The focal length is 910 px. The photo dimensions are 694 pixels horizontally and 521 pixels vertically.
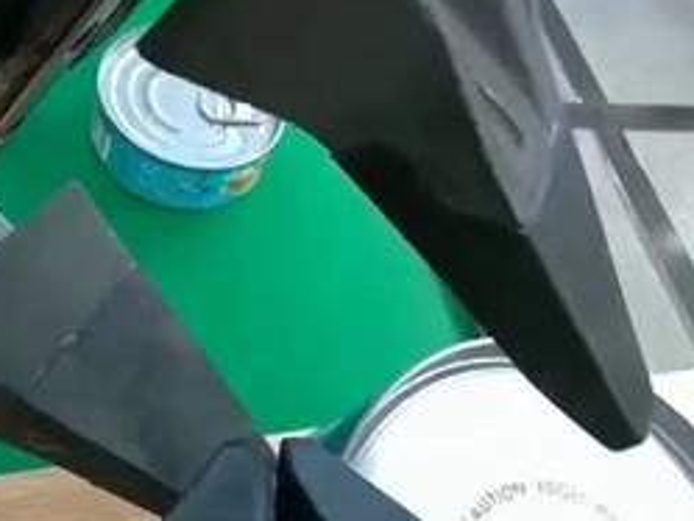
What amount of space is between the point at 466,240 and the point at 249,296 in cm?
29.9

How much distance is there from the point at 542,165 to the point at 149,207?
1.028 feet

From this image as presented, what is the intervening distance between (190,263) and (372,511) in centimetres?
31.8

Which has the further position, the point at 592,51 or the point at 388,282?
the point at 592,51

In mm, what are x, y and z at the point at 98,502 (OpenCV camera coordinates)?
(-50, 49, 177)

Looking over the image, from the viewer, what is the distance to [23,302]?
13.8 centimetres

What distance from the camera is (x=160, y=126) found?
0.390 meters

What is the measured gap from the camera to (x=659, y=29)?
7.503ft

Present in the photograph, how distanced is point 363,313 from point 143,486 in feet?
0.916

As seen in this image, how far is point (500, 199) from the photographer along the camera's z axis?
0.099 meters

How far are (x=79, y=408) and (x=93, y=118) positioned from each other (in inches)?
11.36

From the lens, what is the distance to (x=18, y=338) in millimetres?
134

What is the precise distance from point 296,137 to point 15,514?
1.027 ft

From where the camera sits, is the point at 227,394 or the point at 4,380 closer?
the point at 4,380

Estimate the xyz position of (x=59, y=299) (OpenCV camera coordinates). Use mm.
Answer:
(-47, 6, 142)

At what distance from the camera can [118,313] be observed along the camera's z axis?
147mm

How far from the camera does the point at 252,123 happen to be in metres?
0.413

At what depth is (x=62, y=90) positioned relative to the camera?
41.9 cm

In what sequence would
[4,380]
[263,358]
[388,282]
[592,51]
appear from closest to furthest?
[4,380]
[263,358]
[388,282]
[592,51]

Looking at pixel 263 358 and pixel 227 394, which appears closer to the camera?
pixel 227 394

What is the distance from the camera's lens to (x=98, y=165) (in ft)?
1.322

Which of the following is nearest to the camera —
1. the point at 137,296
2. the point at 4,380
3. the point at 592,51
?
the point at 4,380

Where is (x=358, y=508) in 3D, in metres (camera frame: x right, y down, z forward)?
(0.001, 0.023, 0.084)
